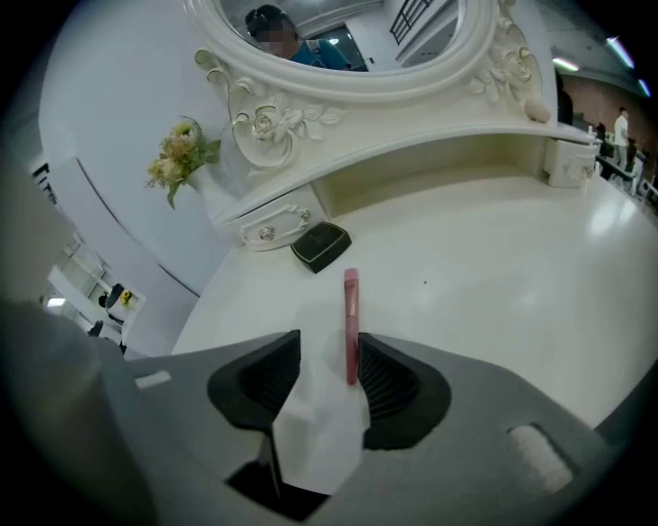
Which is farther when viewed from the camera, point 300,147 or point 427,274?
point 300,147

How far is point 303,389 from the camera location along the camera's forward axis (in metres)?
0.10

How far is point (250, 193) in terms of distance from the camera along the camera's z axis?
0.30 meters

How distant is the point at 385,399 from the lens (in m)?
0.06

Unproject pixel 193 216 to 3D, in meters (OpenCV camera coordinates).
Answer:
(-0.604, -0.194, 0.560)

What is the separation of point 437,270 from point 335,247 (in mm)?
111

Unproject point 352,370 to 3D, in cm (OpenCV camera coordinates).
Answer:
(1.7, 7.7, 9.4)

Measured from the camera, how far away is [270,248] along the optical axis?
10.50 inches

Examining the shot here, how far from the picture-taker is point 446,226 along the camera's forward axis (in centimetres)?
15.2

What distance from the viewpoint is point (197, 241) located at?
2.153 ft

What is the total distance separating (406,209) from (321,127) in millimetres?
206

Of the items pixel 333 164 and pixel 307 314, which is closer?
pixel 307 314

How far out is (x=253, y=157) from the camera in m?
0.27

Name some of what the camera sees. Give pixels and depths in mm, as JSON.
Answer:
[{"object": "small black compact", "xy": [321, 247], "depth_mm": 187}, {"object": "slim pink makeup stick", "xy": [352, 318], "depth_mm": 122}]

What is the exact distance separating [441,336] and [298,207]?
0.711ft

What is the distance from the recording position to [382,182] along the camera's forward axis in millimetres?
278

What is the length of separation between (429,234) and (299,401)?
0.20 meters

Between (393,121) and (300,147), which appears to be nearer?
(393,121)
